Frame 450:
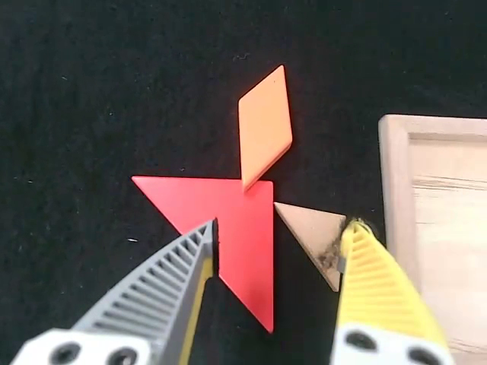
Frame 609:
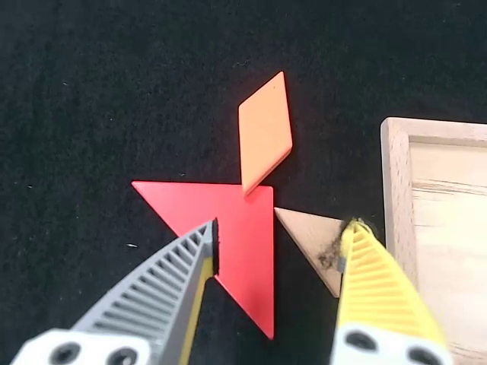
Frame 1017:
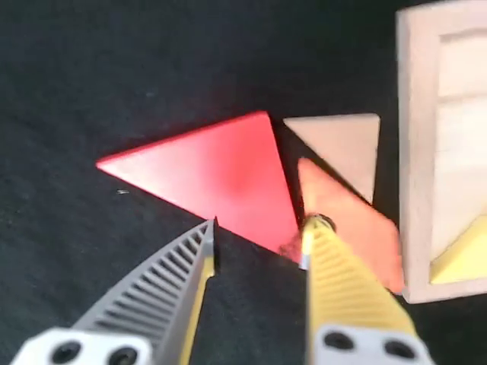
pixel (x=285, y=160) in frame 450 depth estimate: 7.0 in
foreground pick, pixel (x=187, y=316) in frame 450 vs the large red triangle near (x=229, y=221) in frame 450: pixel (x=187, y=316) in frame 450
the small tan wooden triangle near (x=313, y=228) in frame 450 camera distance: 6.5 in
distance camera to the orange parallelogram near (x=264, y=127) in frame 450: 6.9 in
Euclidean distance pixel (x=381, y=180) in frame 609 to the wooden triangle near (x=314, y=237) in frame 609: 1.8 in
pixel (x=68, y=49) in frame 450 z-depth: 7.7 in
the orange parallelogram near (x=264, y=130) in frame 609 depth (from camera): 7.0 in
